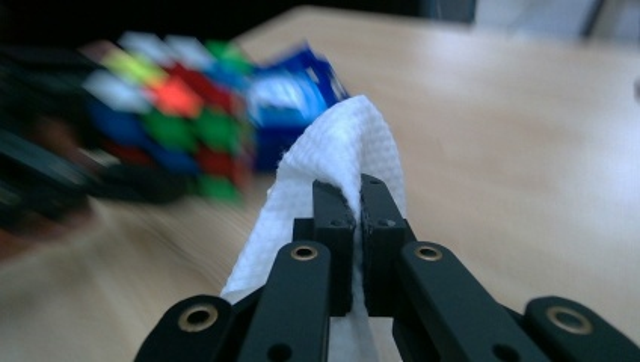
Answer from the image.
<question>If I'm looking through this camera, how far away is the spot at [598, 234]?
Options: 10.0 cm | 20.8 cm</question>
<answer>20.8 cm</answer>
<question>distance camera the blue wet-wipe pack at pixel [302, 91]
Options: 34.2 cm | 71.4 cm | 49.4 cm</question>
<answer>34.2 cm</answer>
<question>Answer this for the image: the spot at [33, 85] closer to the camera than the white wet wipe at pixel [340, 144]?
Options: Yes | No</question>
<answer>No</answer>
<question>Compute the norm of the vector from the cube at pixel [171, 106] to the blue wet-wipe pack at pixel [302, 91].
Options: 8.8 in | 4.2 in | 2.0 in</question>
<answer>8.8 in</answer>
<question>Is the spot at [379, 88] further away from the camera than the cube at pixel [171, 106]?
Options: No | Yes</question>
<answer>Yes</answer>
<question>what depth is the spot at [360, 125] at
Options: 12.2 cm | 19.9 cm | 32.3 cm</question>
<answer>12.2 cm</answer>
